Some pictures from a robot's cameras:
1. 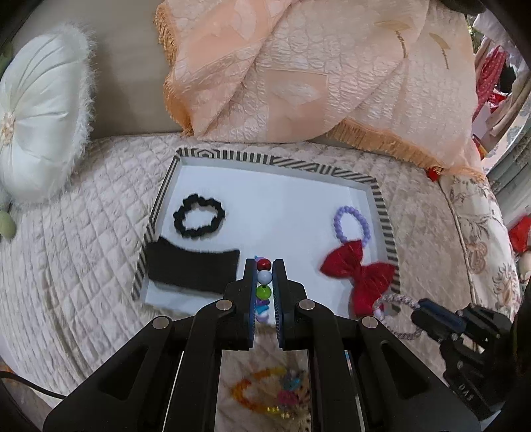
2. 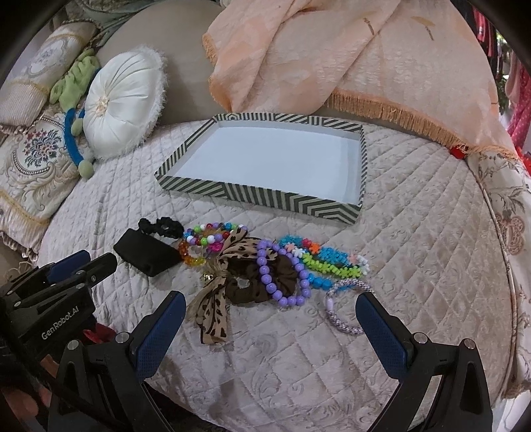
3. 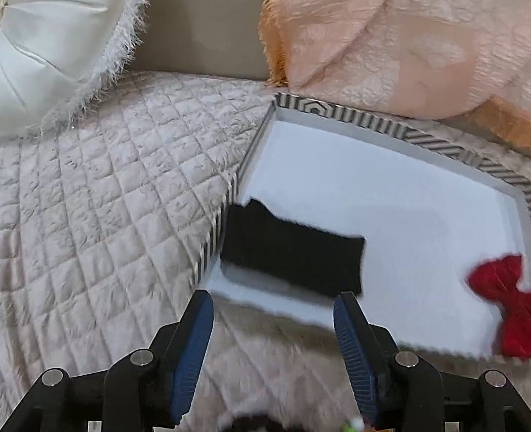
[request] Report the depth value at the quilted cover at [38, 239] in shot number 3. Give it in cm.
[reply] 24.5
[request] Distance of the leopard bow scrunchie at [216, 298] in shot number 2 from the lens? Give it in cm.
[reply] 18.5
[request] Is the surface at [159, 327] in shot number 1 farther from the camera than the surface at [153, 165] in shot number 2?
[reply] No.
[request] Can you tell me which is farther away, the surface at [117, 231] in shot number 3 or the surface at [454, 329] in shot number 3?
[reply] surface at [117, 231] in shot number 3
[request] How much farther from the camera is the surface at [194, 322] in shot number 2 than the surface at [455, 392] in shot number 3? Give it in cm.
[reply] 13.4
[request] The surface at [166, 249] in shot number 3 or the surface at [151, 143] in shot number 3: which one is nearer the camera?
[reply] surface at [166, 249] in shot number 3
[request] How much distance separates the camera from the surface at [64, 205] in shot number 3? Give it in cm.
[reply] 26.9
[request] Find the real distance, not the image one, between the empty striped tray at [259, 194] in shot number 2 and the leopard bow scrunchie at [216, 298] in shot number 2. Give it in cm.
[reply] 13.9
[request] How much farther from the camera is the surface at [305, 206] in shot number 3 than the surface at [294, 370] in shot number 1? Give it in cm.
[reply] 8.5
